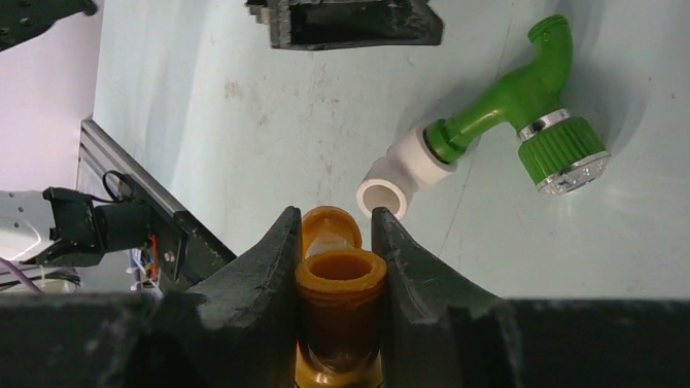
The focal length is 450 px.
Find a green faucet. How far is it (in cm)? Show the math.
Pixel: (562, 150)
Endpoints: (496, 83), (589, 181)
Apparent size = √((589 - 496)² + (181 - 83)²) = 135 px
True size ≈ 7.0 cm
Depth = focal length · true size / apparent size = 450 · 7.0 / 135 = 23.3 cm
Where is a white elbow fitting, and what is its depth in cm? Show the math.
Pixel: (408, 171)
Endpoints: (362, 211), (429, 152)
Apparent size = √((429 - 362)² + (211 - 152)²) = 89 px
True size ≈ 5.8 cm
Depth = focal length · true size / apparent size = 450 · 5.8 / 89 = 29.3 cm
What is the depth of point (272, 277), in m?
0.087
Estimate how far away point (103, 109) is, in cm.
72.1
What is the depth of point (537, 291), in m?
0.259
